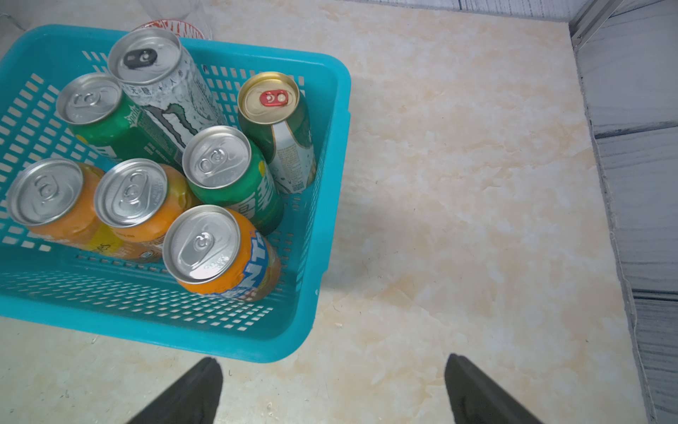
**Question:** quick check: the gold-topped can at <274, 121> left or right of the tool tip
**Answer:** Left

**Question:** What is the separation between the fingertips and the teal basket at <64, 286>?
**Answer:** 27.0 cm

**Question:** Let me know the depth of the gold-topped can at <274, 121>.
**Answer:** 19.7 cm

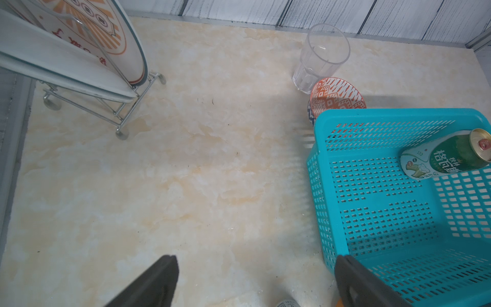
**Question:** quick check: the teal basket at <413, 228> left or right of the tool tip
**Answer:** Right

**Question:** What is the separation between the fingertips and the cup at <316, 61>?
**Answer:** 31.3 cm

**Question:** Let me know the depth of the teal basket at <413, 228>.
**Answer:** 33.9 cm

